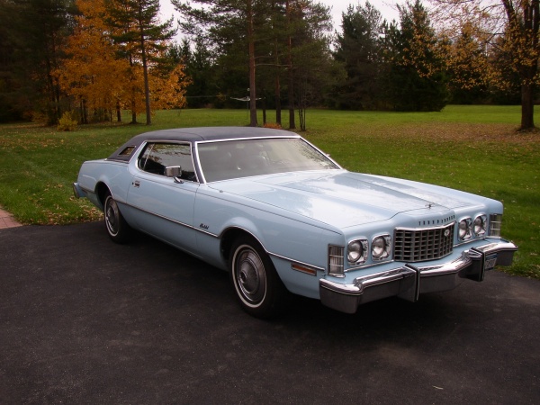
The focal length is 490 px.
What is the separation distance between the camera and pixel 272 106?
214 ft

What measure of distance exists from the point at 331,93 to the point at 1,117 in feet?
122

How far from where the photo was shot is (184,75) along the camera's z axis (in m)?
36.7

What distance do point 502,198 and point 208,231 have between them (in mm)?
6536

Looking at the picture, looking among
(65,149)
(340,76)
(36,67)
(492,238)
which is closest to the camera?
(492,238)

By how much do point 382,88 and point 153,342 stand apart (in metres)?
59.4

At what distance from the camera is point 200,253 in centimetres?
445

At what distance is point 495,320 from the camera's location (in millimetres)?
3822

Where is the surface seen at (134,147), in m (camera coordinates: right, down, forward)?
(-1.61, -0.66, 5.85)

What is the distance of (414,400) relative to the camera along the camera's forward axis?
2777 mm

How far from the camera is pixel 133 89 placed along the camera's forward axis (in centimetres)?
3444

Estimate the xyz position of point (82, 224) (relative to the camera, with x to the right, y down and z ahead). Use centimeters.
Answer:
(-273, 32, 717)

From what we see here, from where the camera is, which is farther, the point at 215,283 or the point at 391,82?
the point at 391,82

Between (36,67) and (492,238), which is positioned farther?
(36,67)

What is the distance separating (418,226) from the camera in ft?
11.3

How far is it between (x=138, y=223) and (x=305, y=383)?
3.12m

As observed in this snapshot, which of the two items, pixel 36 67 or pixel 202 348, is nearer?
pixel 202 348

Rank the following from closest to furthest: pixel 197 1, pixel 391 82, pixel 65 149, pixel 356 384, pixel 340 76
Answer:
1. pixel 356 384
2. pixel 65 149
3. pixel 197 1
4. pixel 340 76
5. pixel 391 82

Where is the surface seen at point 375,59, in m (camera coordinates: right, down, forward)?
(13.19, -17.79, 61.50)

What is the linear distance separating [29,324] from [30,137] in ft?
74.5

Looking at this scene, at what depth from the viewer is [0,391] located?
2900 mm

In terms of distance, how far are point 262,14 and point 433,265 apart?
2287 cm

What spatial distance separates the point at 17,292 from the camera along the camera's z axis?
177 inches
